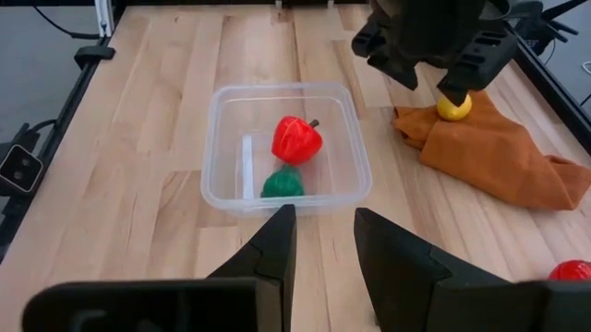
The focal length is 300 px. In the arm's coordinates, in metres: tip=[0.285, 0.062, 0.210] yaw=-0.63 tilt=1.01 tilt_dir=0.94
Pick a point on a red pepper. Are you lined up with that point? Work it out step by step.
Red pepper: at (296, 147)
Where the gripper would land, going straight down: (305, 328)
Offset right in the picture ~ -0.008 m
Offset up in the picture ~ 0.184 m
Picture right, in the arm's axes = (cos(yaw), sin(yaw)) = (cos(-0.63), sin(-0.63)) = (0.808, -0.589)
Picture up, in the arm's axes = (-sin(yaw), cos(yaw)) = (0.589, 0.808)
Move = offset right * picture right + offset up * picture up = -0.008 * (0.808, -0.589) + 0.184 * (0.589, 0.808) = (0.102, 0.153) m
Goal = tip + move = (0.285, 0.062) + (0.102, 0.153) = (0.387, 0.215) m
Length of the move = sqrt(0.102**2 + 0.153**2) = 0.184 m
Lined up (within 0.02 m)? 0.184 >= 0.02, so no
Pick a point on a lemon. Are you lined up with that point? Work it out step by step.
Lemon: at (452, 113)
Where the gripper would land, going straight down: (305, 328)
Offset right in the picture ~ 0.208 m
Offset up in the picture ~ 0.259 m
Picture right, in the arm's axes = (cos(yaw), sin(yaw)) = (cos(-0.63), sin(-0.63)) = (0.808, -0.589)
Picture up, in the arm's axes = (-sin(yaw), cos(yaw)) = (0.589, 0.808)
Move = offset right * picture right + offset up * picture up = 0.208 * (0.808, -0.589) + 0.259 * (0.589, 0.808) = (0.321, 0.087) m
Goal = tip + move = (0.285, 0.062) + (0.321, 0.087) = (0.606, 0.149) m
Length of the move = sqrt(0.321**2 + 0.087**2) = 0.333 m
Lined up (within 0.02 m)? 0.333 >= 0.02, so no
